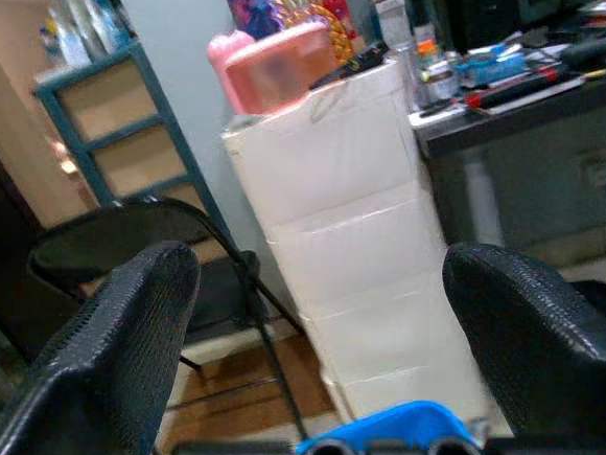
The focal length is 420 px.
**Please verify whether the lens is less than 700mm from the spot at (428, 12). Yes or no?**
no

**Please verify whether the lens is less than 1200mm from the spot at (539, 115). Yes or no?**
yes

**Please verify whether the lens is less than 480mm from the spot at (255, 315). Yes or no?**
no

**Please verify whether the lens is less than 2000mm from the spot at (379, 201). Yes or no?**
yes

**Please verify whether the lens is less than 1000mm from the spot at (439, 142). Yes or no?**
yes

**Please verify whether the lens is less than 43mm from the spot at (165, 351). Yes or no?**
no

